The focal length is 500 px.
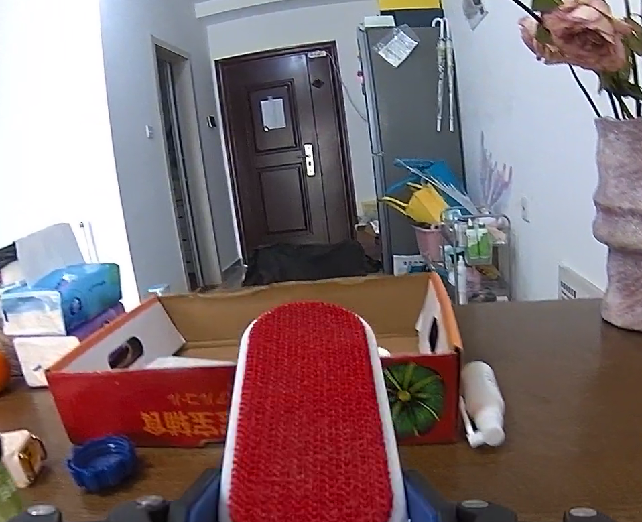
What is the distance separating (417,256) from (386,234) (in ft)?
0.930

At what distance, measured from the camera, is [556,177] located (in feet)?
4.731

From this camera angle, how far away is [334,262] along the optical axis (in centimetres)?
177.1

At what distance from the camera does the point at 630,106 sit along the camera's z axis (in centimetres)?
45.2

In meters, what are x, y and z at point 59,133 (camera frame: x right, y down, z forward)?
(-1.523, -0.824, 2.615)

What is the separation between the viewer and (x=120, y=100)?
276.7 centimetres

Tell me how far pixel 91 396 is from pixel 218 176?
4.373 meters

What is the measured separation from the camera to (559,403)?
35.6 cm

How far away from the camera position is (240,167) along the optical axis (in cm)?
480.2

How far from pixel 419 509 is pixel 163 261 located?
331.5 centimetres

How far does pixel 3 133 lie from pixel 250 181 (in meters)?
2.546

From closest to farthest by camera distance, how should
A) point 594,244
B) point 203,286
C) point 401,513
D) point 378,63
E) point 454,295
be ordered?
1. point 401,513
2. point 594,244
3. point 454,295
4. point 378,63
5. point 203,286

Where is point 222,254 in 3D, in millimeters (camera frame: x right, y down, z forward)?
(-880, -73, 4426)

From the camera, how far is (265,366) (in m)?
0.157

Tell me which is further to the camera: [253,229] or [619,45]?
[253,229]

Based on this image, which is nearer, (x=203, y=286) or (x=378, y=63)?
(x=378, y=63)

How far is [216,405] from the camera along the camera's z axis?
337 mm

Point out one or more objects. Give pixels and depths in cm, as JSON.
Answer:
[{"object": "small white bottle", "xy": [483, 398], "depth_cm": 33.4}, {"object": "lint brush", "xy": [312, 435], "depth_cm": 13.0}]
